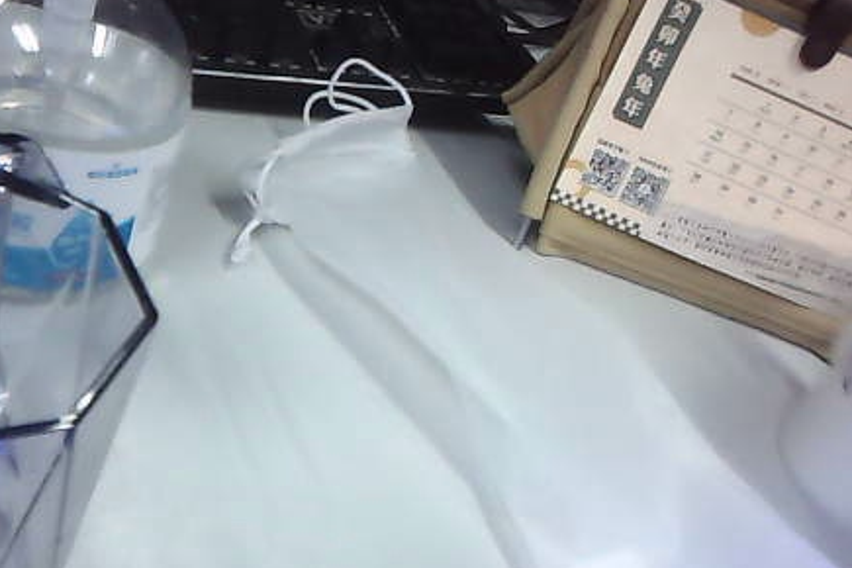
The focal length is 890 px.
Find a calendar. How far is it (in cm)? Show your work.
Location: (776, 171)
Endpoints: (710, 267), (802, 65)
Apparent size = sqrt((802 - 710)^2 + (267 - 65)^2) = 222 px
Physical size: about 10.0 cm
Distance = focal length * physical size / apparent size = 890 * 10.0 / 222 = 40.1 cm
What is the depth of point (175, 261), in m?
0.343
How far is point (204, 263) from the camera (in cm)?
34.8
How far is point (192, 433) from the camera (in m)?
0.283
